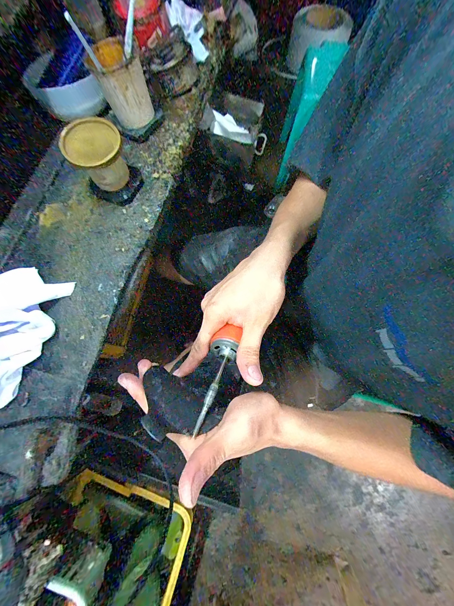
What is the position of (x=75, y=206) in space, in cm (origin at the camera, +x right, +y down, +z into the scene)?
(-29.9, -19.0, 45.3)

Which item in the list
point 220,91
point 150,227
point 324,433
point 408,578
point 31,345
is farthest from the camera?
point 408,578

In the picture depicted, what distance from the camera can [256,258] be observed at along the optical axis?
26.1cm

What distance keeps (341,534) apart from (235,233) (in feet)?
3.52

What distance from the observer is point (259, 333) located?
0.23m

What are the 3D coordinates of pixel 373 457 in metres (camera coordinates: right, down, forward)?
(0.155, 0.163, 0.243)

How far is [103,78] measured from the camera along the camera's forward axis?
1.259 feet

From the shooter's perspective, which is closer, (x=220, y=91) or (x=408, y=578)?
(x=220, y=91)

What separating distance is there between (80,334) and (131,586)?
2.308 ft

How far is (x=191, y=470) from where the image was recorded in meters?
0.16

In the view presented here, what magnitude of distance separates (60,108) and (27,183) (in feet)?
0.57

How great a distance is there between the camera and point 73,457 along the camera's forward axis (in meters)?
0.35

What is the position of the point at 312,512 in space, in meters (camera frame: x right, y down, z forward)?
(0.307, 0.751, 0.823)

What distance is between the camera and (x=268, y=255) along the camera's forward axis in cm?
25.7

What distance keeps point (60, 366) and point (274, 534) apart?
0.95 m

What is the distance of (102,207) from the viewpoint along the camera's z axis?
445 millimetres

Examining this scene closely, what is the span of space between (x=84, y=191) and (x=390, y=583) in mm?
1429

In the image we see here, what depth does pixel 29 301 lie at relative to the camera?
363 mm

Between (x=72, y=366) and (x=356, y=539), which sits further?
(x=356, y=539)

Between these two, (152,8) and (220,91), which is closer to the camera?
(152,8)

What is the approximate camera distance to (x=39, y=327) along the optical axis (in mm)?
359

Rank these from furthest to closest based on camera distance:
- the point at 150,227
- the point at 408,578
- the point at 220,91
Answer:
the point at 408,578 → the point at 220,91 → the point at 150,227

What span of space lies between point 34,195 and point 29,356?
31.6 cm
